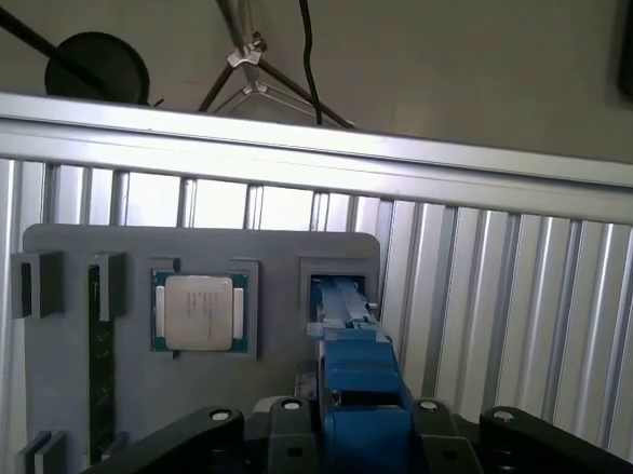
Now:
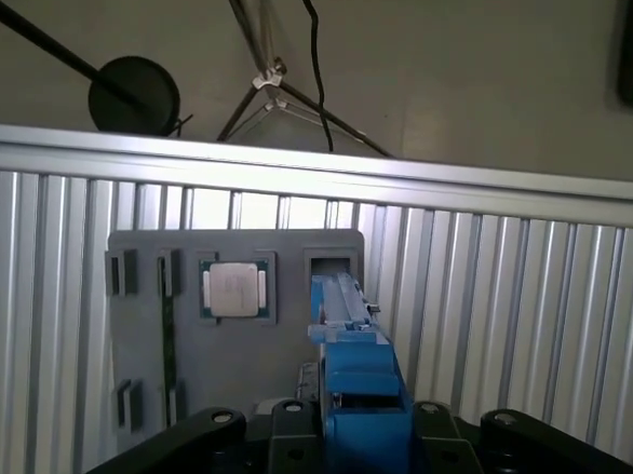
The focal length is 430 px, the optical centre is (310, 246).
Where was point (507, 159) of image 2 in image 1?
hidden
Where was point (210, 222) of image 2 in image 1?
[163, 218]
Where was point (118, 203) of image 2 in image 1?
[36, 190]
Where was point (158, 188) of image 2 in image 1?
[91, 172]
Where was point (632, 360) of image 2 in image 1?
out of view
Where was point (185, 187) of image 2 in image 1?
[129, 169]
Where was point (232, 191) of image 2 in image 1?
[195, 176]
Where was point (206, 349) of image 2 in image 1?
[158, 390]
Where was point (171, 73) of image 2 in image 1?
[139, 52]
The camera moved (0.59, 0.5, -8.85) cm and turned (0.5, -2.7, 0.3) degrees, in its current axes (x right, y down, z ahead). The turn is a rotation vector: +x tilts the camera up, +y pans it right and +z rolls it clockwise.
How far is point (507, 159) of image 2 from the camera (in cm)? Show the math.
Same point in image 1: hidden, so can't triangulate
Depth ≈ 113.8 cm
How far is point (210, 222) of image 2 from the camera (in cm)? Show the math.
Same point in image 1: (163, 218)
Lens distortion: small
With the camera's turn undone = (163, 218) rotated by (-0.5, 2.7, -0.3) degrees = (185, 223)
Disparity in x = 185 − 210 = -25 px
Pixels from centre = 185 − 310 = -125 px
Depth = (focal length × move right − pixels from centre × move ahead) ÷ disparity = (430 × 0.59 − (-125) × (-8.85)) ÷ (-25) = (253.7 − 1106.25) ÷ (-25) = -852.55 ÷ (-25) = 34.1 cm
